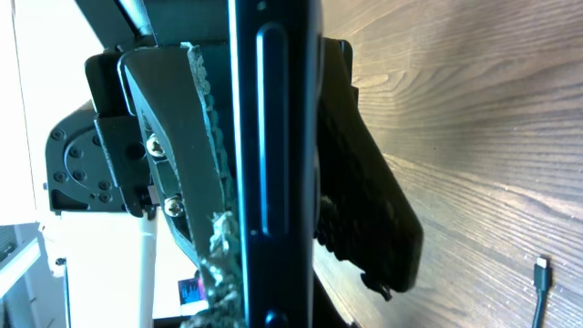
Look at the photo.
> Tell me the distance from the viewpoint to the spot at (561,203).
245 mm
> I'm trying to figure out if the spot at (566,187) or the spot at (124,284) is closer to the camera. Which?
the spot at (124,284)
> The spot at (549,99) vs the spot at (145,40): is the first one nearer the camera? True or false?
false
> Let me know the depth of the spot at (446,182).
355 mm
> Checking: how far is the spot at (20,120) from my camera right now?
737 mm
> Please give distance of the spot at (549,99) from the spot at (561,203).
88 mm
